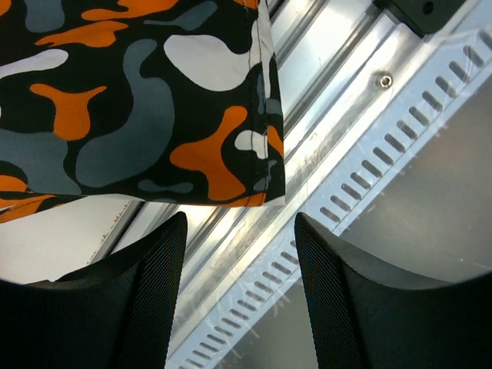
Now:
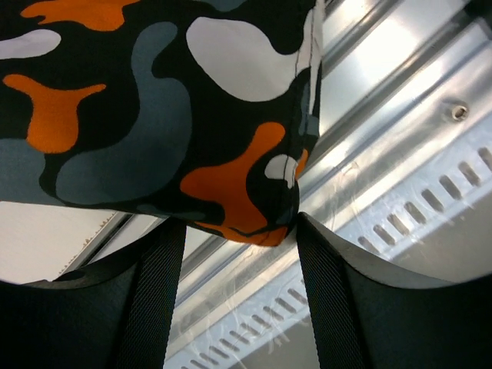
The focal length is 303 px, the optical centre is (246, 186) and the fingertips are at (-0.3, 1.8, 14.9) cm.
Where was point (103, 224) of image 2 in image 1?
[117, 218]
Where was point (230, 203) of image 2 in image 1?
[211, 171]
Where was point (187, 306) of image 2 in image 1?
[197, 282]
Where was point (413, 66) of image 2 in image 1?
[347, 51]
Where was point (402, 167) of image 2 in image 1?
[352, 133]
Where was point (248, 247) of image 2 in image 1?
[241, 219]
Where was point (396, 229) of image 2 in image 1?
[359, 185]
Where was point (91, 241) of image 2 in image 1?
[108, 235]
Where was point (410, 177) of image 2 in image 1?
[361, 139]
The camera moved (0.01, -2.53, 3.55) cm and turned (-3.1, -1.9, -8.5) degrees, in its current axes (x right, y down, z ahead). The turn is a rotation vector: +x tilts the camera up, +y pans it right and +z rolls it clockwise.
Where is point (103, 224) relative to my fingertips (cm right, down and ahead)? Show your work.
Same point in image 1: (117, 218)
Lens distortion: small
Without the rotation = (117, 218) rotated by (3.1, 1.9, 8.5) degrees = (127, 183)
Shift in y = 183 − 224 = -41 px
Pixels from centre = 183 − 186 = -3 px
Depth = (focal length × move down − pixels from centre × move ahead) / shift = (303 × (-2.53) − (-3) × 3.55) / (-41) = (-766.59 − (-10.65)) / (-41) = -755.94 / (-41) = 18.4 cm
Right of the camera = (x − centre x) × depth / focal length = (103 − 246) × 18.4 / 303 = -8.7 cm
Down from the camera = (y − centre y) × depth / focal length = (224 − 186) × 18.4 / 303 = 2.3 cm
Offset = (right, down, depth) − fingertips = (-8.7, 2.3, 18.4) − (-0.3, 1.8, 14.9) = (-8.4, 0.5, 3.5) cm
Between the fingers? no
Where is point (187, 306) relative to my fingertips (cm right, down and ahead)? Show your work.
Same point in image 1: (197, 282)
Lens distortion: small
Without the rotation = (197, 282) rotated by (3.1, 1.9, 8.5) degrees = (196, 256)
Shift in y = 256 − 306 = -50 px
Pixels from centre = 256 − 186 = 70 px
Depth = (focal length × move down − pixels from centre × move ahead) / shift = (303 × (-2.53) − 70 × 3.55) / (-50) = (-766.59 − 248.5) / (-50) = -1015.09 / (-50) = 20.3 cm
Right of the camera = (x − centre x) × depth / focal length = (187 − 246) × 20.3 / 303 = -4.0 cm
Down from the camera = (y − centre y) × depth / focal length = (306 − 186) × 20.3 / 303 = 8.0 cm
Offset = (right, down, depth) − fingertips = (-4.0, 8.0, 20.3) − (-0.3, 1.8, 14.9) = (-3.7, 6.2, 5.4) cm
Between the fingers? no
